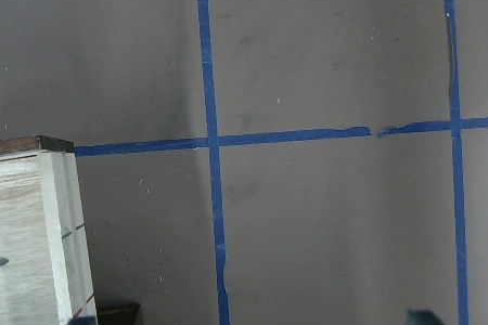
- Right or left: which way to slide the gripper toward the drawer seen at (67, 204)?
- Left
- After a 10cm push forward along its pointing axis, is the end effector still shy of the drawer seen at (67, 204)? Yes or no?
- Yes
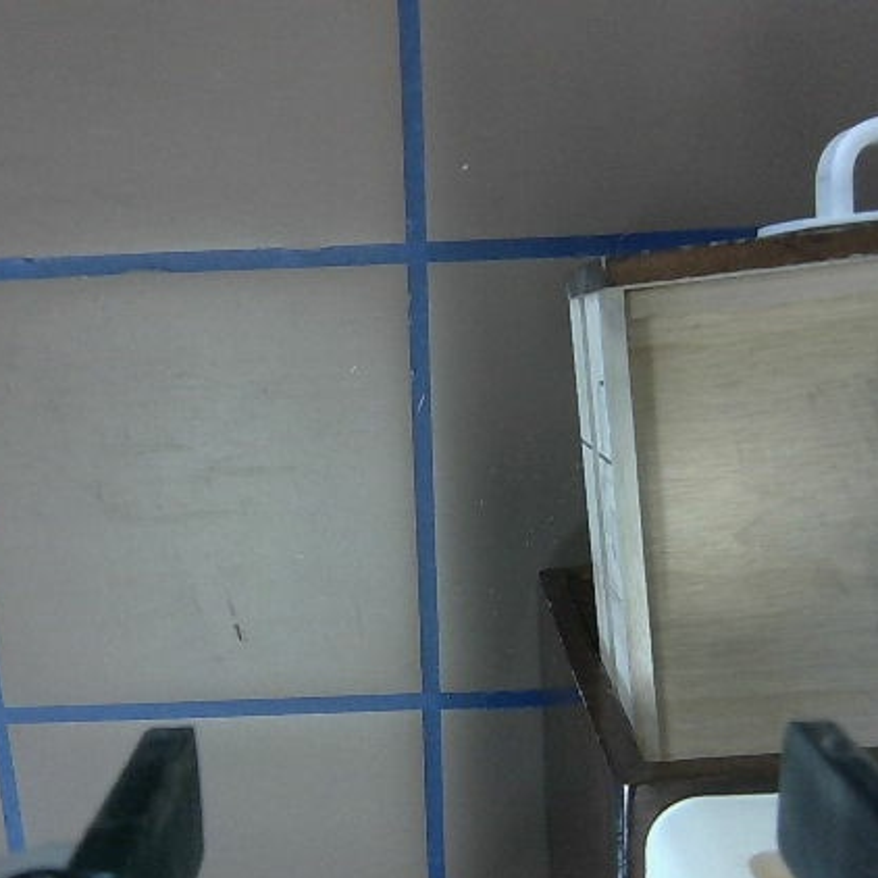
- Right or left: which way to slide the gripper toward the drawer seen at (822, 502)?
- Right
- After a 34cm push forward along its pointing axis, is the end effector still shy of the drawer? Yes or no?
- No
